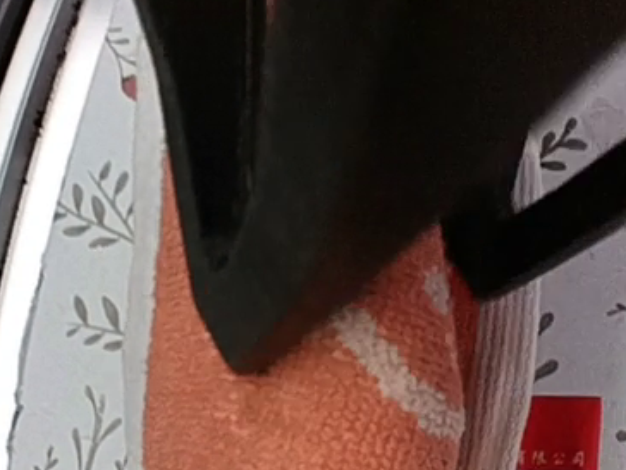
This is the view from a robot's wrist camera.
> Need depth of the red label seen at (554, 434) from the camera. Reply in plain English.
Close to 11.6 centimetres.
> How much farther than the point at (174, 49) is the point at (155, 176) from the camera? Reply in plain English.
By about 6.5 centimetres.
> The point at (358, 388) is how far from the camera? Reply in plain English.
I'd estimate 6.5 centimetres.
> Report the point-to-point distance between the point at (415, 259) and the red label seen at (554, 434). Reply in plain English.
I'd say 7.2 centimetres.
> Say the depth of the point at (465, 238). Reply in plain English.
10.0 centimetres, roughly.
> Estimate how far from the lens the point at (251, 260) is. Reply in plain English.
The point at (251, 260) sits about 5.2 centimetres away.
